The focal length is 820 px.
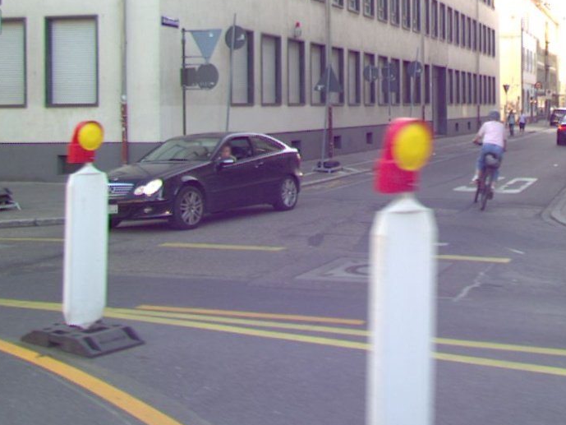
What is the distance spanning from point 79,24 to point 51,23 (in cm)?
71

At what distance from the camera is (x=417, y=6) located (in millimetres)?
39077

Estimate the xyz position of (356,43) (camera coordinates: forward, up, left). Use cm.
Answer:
(3094, 624, -282)

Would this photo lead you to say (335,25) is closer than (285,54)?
No

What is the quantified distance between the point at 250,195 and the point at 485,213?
3900 millimetres

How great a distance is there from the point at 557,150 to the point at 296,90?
1191 centimetres

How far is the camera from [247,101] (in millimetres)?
23151

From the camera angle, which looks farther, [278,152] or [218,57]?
[218,57]

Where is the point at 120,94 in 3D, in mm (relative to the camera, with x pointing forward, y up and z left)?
(19107, 2621, 3584)

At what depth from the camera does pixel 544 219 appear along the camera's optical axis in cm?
1209

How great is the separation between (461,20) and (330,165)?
2930 centimetres

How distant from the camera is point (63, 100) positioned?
1994 centimetres

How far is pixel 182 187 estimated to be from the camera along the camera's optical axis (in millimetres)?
12228

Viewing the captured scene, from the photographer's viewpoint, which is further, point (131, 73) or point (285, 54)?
point (285, 54)

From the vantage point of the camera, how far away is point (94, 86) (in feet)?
63.7

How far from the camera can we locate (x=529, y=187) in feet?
55.8

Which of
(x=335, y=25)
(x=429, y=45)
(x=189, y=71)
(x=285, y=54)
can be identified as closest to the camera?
(x=189, y=71)

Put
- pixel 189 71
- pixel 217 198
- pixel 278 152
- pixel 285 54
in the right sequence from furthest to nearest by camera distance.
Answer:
pixel 285 54 > pixel 189 71 > pixel 278 152 > pixel 217 198

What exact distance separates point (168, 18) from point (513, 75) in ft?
192

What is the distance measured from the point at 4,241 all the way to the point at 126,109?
8.54 m

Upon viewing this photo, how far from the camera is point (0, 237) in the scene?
11.5 metres

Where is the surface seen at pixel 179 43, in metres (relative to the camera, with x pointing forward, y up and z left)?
(19.60, 3.86, 2.40)

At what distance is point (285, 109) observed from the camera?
25153mm
